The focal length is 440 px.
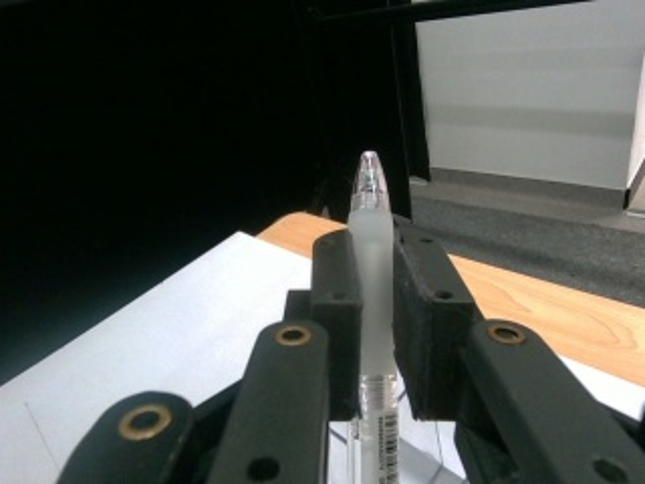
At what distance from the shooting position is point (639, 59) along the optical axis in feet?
3.977

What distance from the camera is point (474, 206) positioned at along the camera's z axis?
1.701m

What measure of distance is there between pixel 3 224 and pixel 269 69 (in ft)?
2.395

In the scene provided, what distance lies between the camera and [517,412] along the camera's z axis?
5.3 cm

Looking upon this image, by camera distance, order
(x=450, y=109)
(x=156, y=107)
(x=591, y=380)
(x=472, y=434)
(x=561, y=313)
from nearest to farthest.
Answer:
1. (x=472, y=434)
2. (x=591, y=380)
3. (x=561, y=313)
4. (x=156, y=107)
5. (x=450, y=109)

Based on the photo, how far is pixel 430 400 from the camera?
0.251 feet

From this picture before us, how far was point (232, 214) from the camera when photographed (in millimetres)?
1193

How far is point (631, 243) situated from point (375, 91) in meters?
0.918

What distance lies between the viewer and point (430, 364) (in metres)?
0.074

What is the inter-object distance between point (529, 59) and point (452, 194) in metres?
0.588

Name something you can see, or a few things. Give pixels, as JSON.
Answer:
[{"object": "frosted clear plastic pen", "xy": [371, 293]}]

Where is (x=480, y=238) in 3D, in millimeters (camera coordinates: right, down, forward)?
(557, -11, 1525)

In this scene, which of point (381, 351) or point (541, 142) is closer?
point (381, 351)

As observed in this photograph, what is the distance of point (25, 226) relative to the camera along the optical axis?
0.801m

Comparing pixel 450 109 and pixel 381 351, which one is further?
pixel 450 109

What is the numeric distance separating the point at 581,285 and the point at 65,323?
130.4 cm

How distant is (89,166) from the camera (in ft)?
2.852

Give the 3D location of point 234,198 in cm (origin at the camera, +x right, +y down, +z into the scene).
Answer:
(-23.5, -11.7, 118.7)
